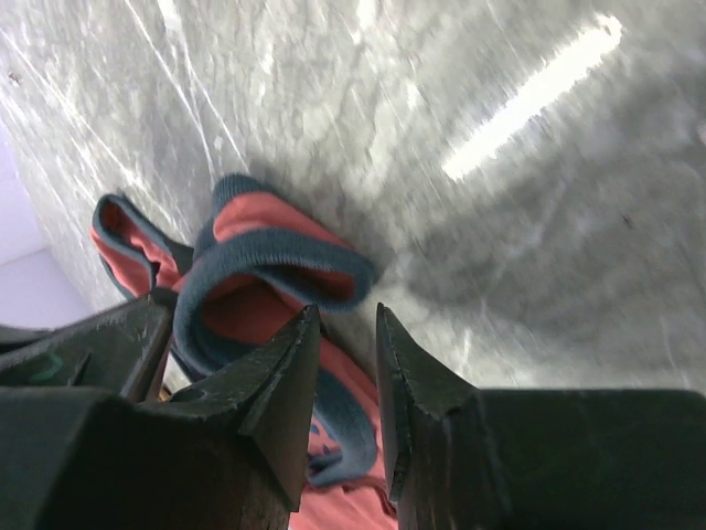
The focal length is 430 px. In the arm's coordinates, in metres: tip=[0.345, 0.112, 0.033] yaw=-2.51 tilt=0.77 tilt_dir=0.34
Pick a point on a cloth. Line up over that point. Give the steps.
Cloth: pixel (260, 262)
Spot straight below the gripper: (372, 296)
Error right in the picture ≈ -0.026 m
Error up in the picture ≈ 0.017 m
Picture right, in the arm's axes = (cos(yaw), sin(yaw)) = (cos(-2.51), sin(-2.51)) = (-0.807, -0.590)
Picture up, in the arm's axes = (-sin(yaw), cos(yaw)) = (0.590, -0.807)
Move = error right × picture right + error up × picture up = -0.026 × (-0.807, -0.590) + 0.017 × (0.590, -0.807) = (0.031, 0.002) m
New position = tip + move = (0.345, 0.112) + (0.031, 0.002) = (0.376, 0.114) m
Length of the move = √(0.031² + 0.002²) = 0.031 m
Lined up before the move (within 0.02 m)? 0.031 ≥ 0.02, so no
